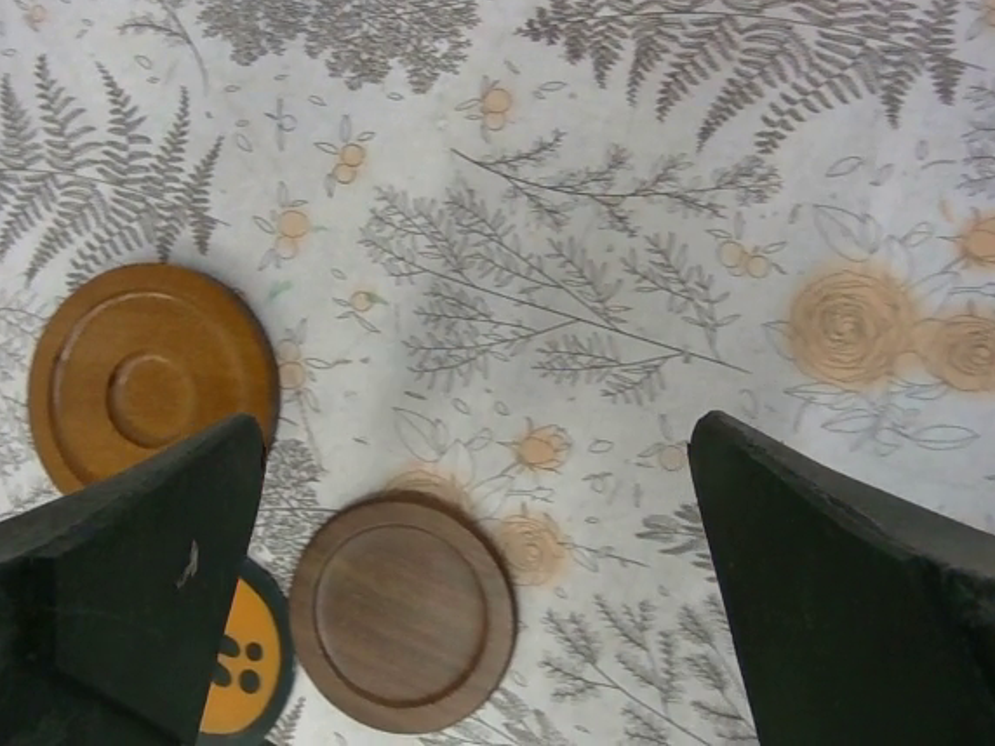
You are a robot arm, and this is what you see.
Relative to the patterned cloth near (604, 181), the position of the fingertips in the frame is lower.
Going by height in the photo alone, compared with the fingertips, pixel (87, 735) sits lower.
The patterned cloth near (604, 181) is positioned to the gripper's right.
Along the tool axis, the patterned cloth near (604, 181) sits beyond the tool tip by 143 millimetres.
